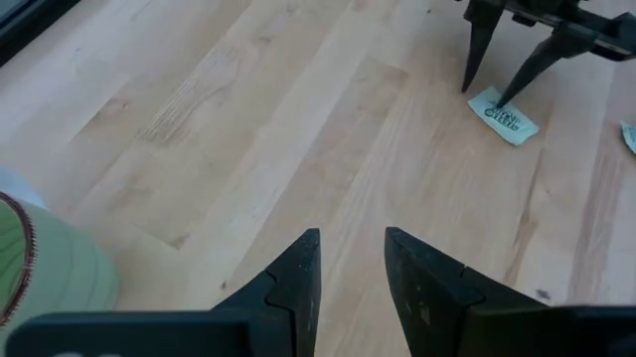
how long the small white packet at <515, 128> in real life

6.0 centimetres

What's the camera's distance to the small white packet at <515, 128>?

30.0 centimetres

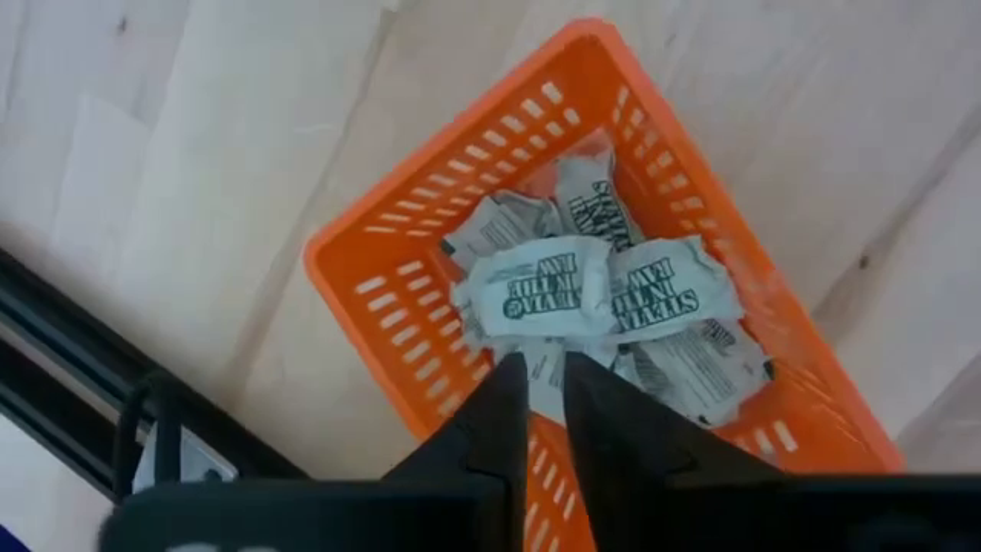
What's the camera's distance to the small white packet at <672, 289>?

15.7 centimetres

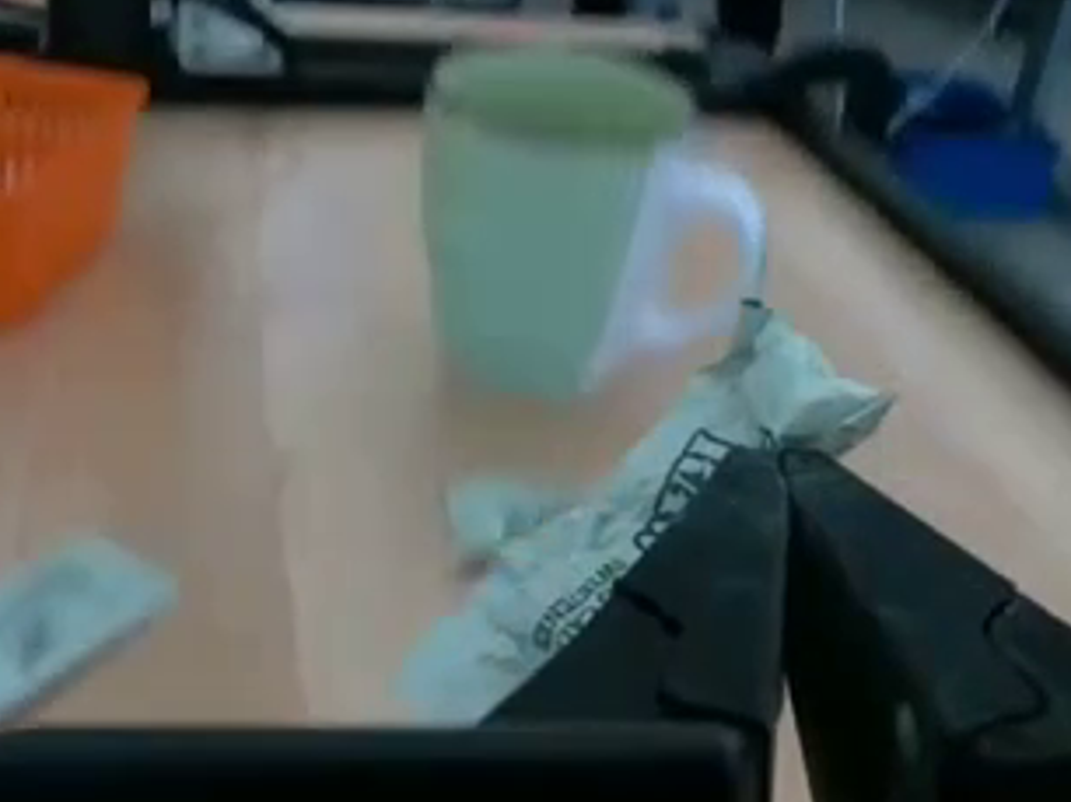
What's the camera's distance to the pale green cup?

33.4 centimetres

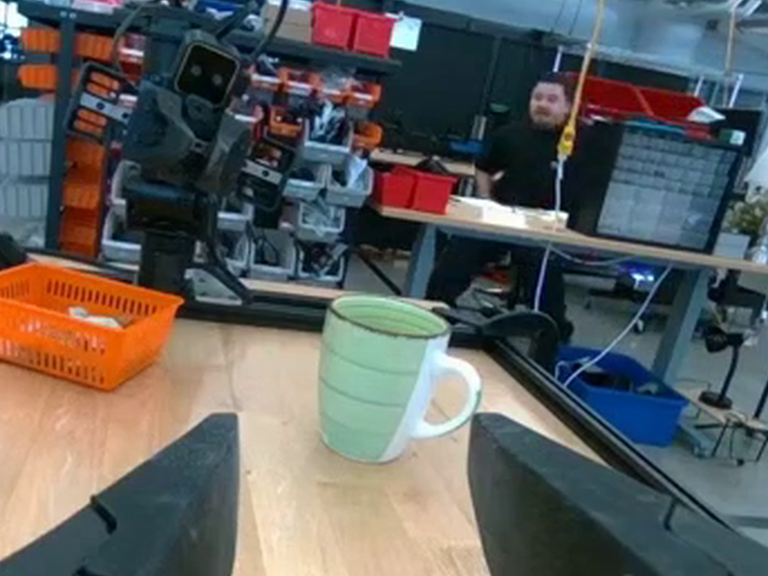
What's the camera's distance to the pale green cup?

47.5 centimetres

